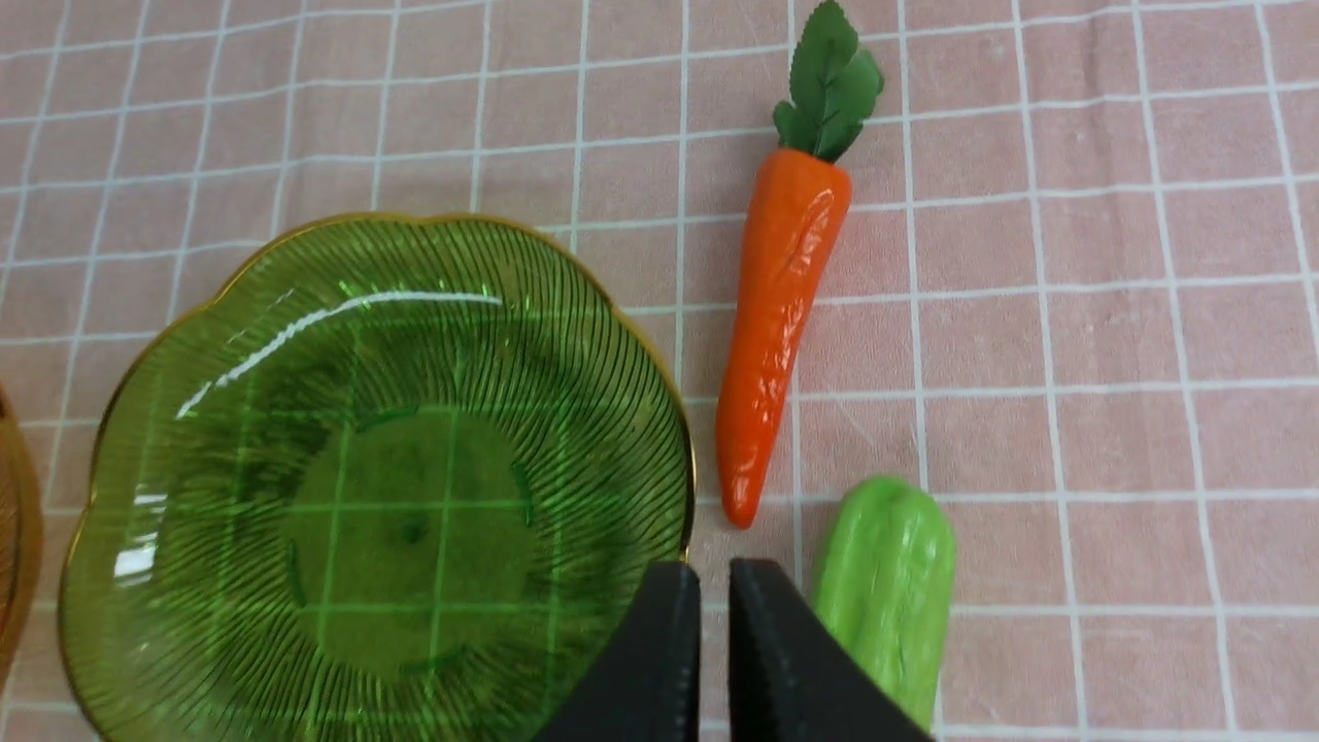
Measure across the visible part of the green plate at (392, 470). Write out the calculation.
Real size ~ 21.1 cm
Opposite edges: (93, 478), (692, 478)
Size in the image = 692 - 93 = 599 px
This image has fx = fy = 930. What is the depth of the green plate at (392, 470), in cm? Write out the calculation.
Depth = focal length * real size / size in the image = 930 * 21.1 / 599 = 32.8 cm
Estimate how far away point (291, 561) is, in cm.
33.8
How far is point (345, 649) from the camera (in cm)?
32.8
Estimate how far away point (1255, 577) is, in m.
0.299
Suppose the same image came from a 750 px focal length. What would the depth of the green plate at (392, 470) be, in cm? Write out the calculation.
Depth = focal length * real size / size in the image = 750 * 21.1 / 599 = 26.4 cm
